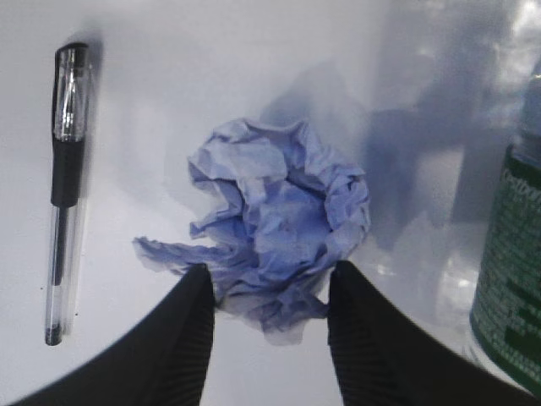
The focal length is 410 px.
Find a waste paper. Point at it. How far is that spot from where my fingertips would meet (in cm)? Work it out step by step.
Where the fingertips would meet: at (268, 274), depth ≈ 12.1 cm
Waste paper: at (283, 228), depth ≈ 11.8 cm
Ahead = object depth - fingertip depth = 11.8 - 12.1 = -0.3 cm
Right of the fingertips ≈ 0.4 cm
Down from the fingertips ≈ -1.4 cm
Distance = sqrt(ahead^2 + right^2 + down^2) = sqrt((-0.3)^2 + 0.4^2 + (-1.4)^2) = 1.5 cm
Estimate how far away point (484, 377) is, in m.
0.065
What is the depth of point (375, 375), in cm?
7.5
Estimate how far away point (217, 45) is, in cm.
14.4
